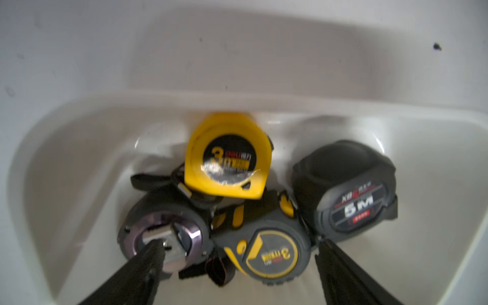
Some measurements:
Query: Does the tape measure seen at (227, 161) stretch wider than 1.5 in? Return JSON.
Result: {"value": true}
